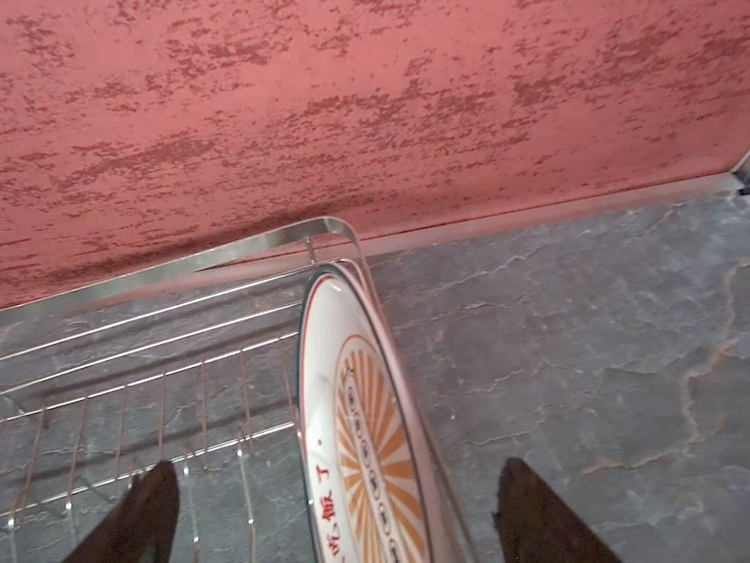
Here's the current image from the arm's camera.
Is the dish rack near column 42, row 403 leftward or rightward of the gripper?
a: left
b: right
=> a: left
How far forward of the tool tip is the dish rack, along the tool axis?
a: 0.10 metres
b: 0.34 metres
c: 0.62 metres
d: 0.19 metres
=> d: 0.19 metres
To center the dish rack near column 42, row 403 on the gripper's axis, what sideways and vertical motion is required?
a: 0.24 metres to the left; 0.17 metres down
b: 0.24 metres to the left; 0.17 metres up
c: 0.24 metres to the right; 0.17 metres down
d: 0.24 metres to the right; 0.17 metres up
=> a: 0.24 metres to the left; 0.17 metres down
